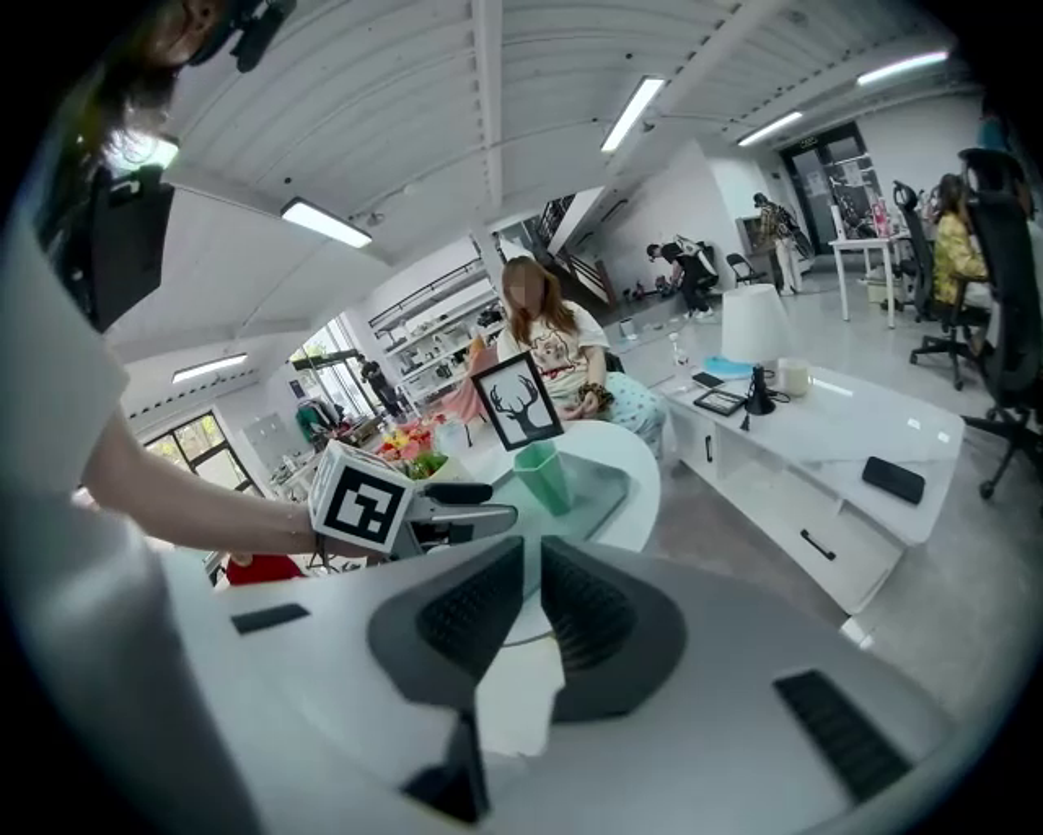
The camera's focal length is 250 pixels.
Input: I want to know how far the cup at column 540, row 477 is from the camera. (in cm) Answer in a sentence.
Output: Seen from the camera, the cup at column 540, row 477 lies at a depth of 30 centimeters.
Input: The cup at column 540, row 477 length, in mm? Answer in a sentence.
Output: Lengthwise, the cup at column 540, row 477 comes in at around 102 millimeters.
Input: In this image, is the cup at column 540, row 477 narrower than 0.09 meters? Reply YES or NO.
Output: YES
